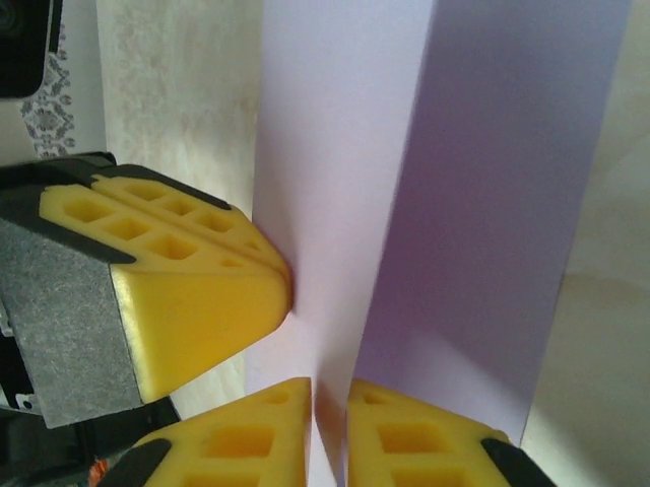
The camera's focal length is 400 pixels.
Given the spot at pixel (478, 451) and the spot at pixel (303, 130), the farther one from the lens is the spot at pixel (303, 130).
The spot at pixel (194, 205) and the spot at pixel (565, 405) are 11 centimeters apart.
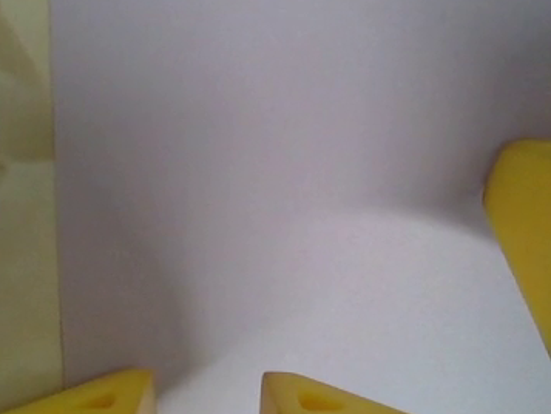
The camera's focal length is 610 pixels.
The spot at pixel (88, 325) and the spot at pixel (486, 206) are 8 centimeters apart.
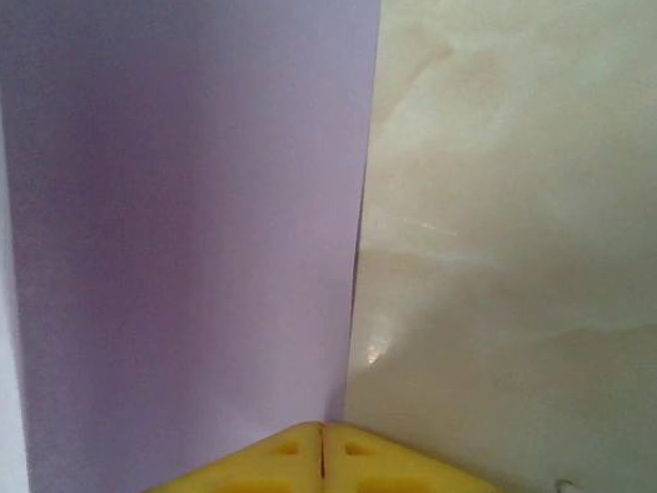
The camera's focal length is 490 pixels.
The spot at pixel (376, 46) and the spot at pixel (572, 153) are 3 centimeters apart.
